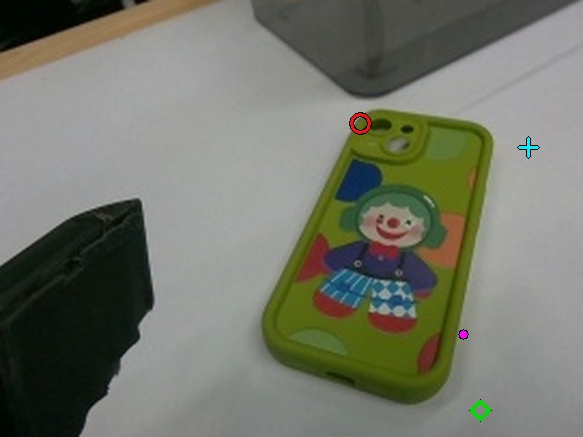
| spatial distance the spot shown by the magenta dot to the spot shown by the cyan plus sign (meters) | 0.12 |
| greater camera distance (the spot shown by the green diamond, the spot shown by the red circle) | spot shown by the red circle |
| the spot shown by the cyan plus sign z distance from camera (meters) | 0.24 |
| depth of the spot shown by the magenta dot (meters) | 0.18 |
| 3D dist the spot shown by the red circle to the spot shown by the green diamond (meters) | 0.16 |
